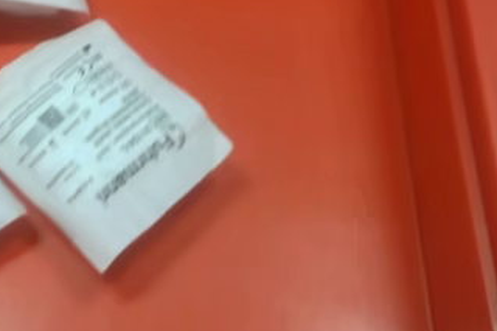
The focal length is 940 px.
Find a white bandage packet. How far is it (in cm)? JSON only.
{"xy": [87, 128], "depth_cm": 35.5}
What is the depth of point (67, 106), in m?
0.360
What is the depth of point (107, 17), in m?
0.415
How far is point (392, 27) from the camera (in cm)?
40.8
